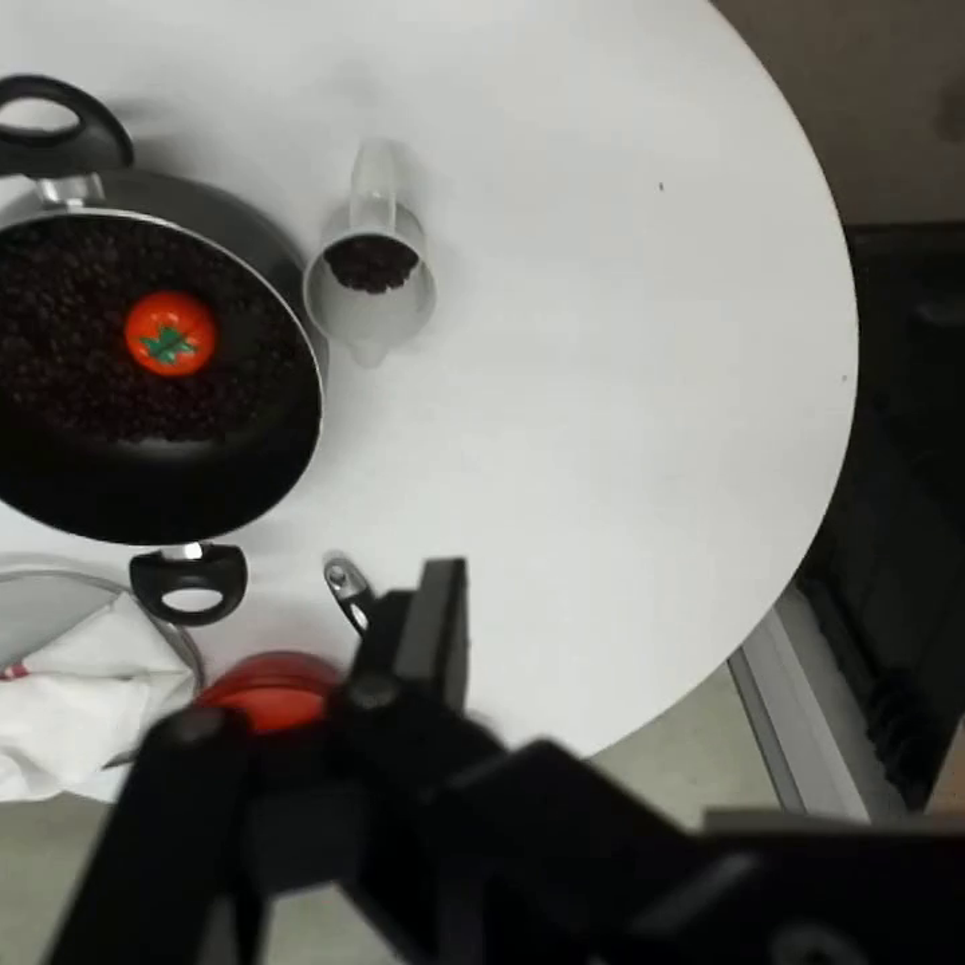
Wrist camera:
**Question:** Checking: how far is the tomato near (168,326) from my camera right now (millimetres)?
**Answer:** It's roughly 669mm from the lens.

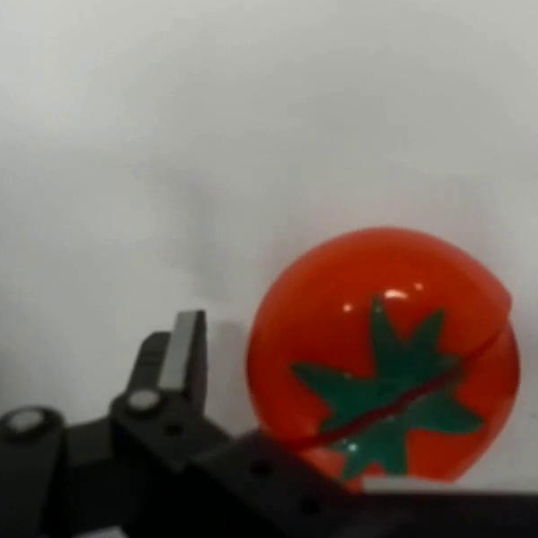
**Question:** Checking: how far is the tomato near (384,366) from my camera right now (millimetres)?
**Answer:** It's roughly 140mm from the lens.

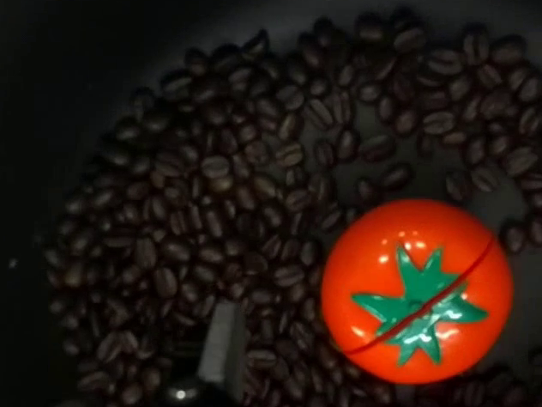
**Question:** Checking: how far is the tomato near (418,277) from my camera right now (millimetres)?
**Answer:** It's roughly 191mm from the lens.

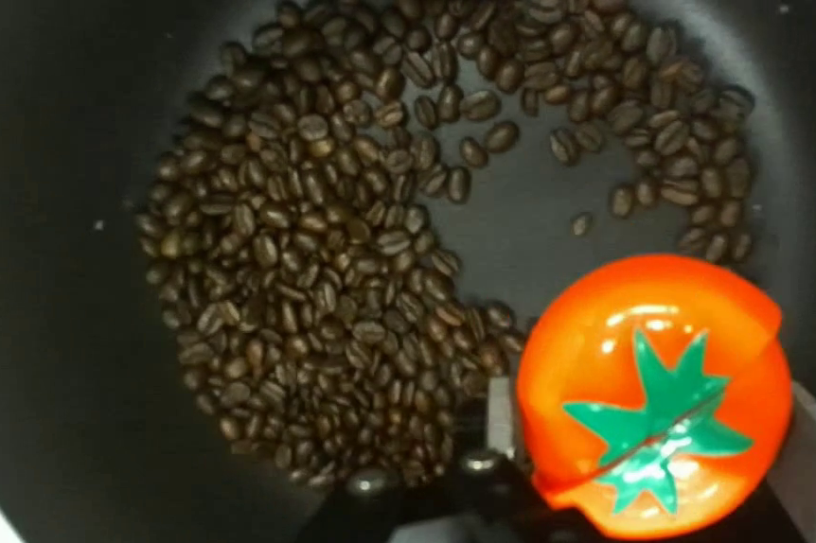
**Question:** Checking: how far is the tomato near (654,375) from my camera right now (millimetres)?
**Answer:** It's roughly 138mm from the lens.

